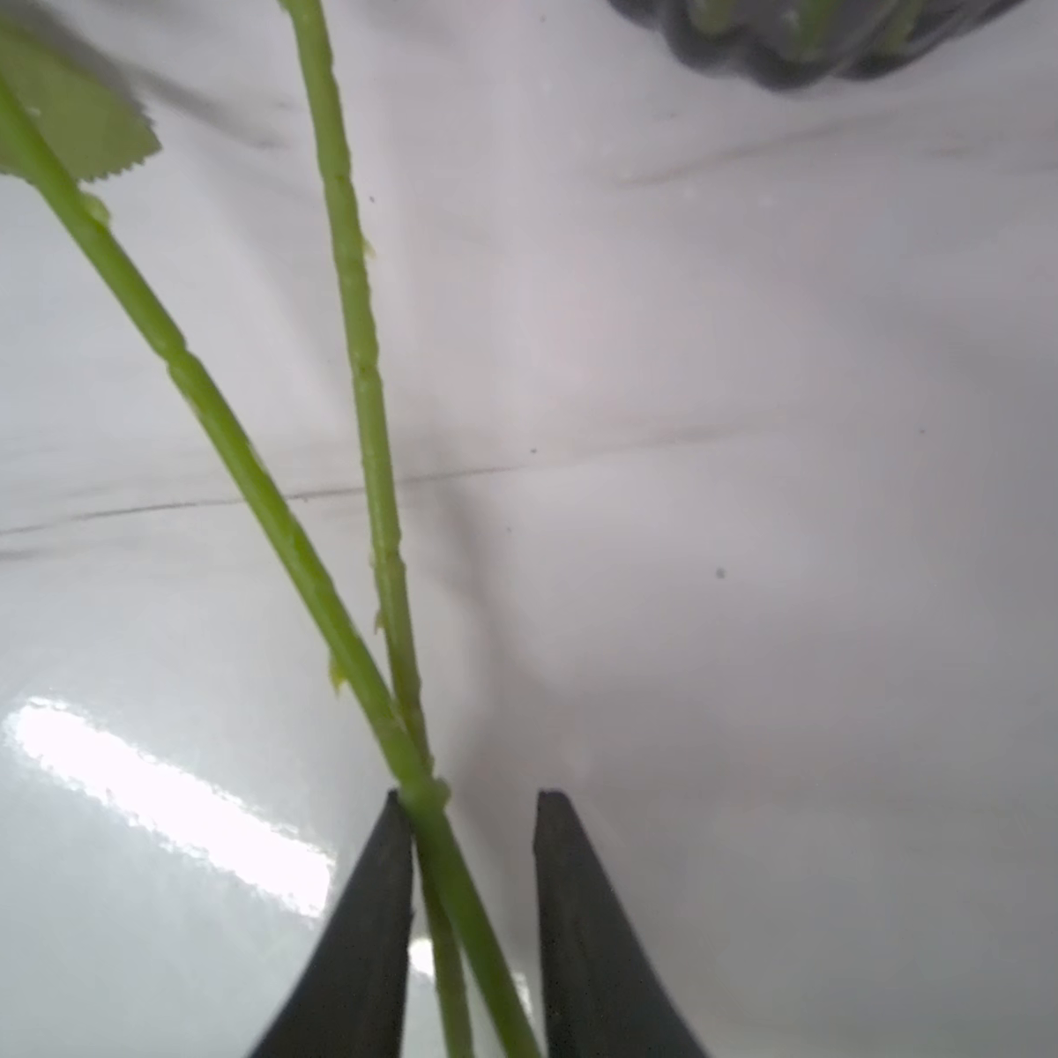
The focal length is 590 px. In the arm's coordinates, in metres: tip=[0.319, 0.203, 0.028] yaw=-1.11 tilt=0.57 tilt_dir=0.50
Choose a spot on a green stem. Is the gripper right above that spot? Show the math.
Green stem: at (393, 597)
Where the gripper would land: (476, 803)
Error right in the picture ≈ -0.015 m
Error up in the picture ≈ 0.037 m
Picture right, in the arm's axes = (cos(yaw), sin(yaw)) = (cos(-1.11), sin(-1.11)) = (0.445, -0.896)
Picture up, in the arm's axes = (-sin(yaw), cos(yaw)) = (0.896, 0.445)
Move = error right × picture right + error up × picture up = -0.015 × (0.445, -0.896) + 0.037 × (0.896, 0.445) = (0.026, 0.030) m
Target = tip + move = (0.319, 0.203) + (0.026, 0.030) = (0.345, 0.233) m
Length of the move = √(0.026² + 0.030²) = 0.040 m
Lined up (within 0.02 m)? 0.040 ≥ 0.02, so no
